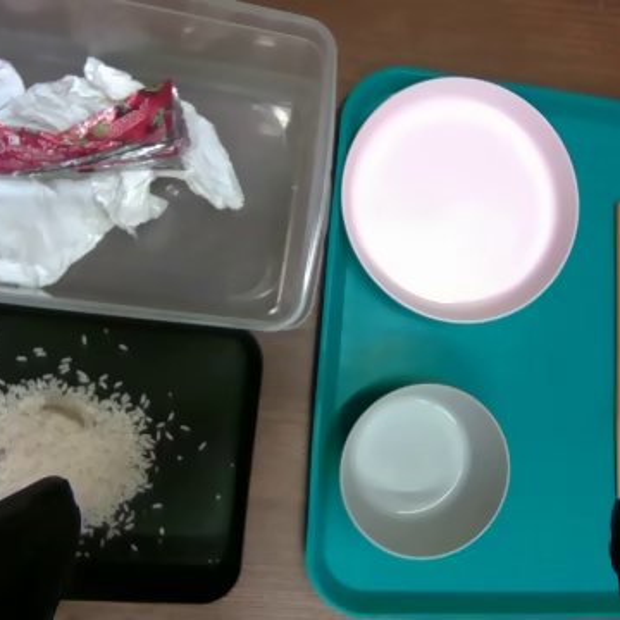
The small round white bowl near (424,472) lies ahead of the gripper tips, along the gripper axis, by 26.1 cm.
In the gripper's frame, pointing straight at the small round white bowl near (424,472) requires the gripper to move down.
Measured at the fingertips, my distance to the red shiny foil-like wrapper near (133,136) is 33.7 cm.
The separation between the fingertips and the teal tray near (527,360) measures 38.2 cm.
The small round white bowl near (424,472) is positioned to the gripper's right.
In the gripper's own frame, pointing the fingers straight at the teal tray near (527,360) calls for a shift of 14.3 cm right and 16.1 cm down.
